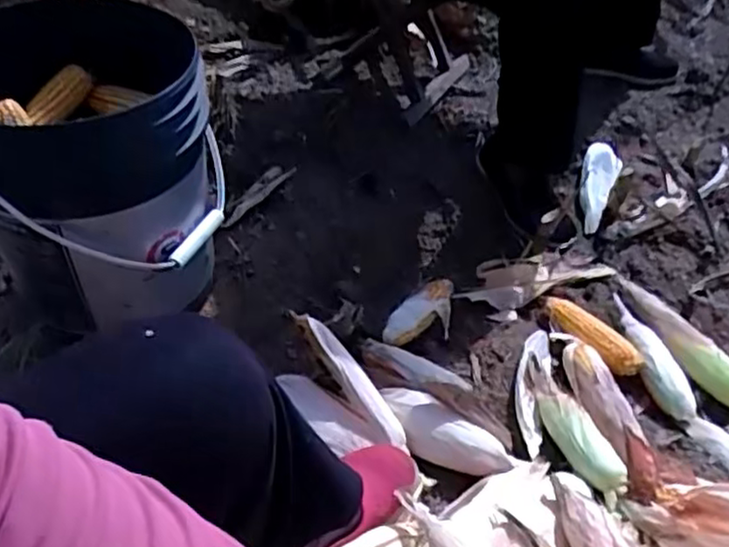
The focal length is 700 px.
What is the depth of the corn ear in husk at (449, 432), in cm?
87.6
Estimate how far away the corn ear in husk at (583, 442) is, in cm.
90.9
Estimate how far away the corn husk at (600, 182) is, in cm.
132.6
